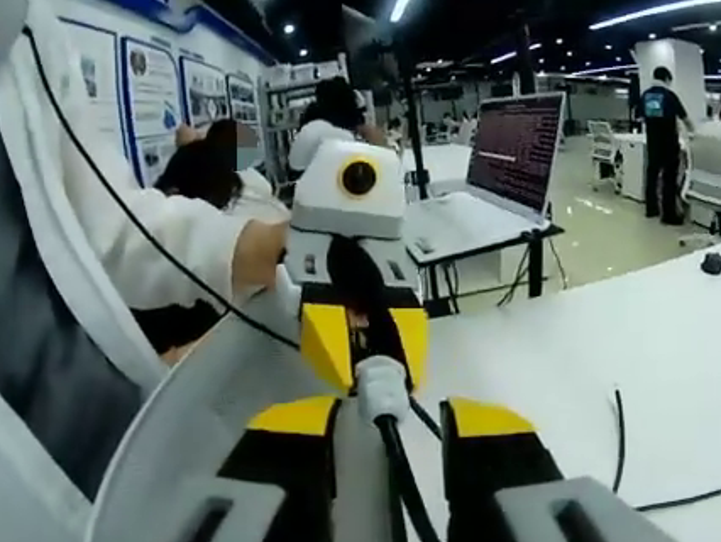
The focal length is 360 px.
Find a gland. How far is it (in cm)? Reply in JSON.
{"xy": [379, 383], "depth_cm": 13.6}
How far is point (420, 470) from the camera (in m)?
0.348
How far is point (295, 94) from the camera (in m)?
3.897
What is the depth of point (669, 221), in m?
2.662
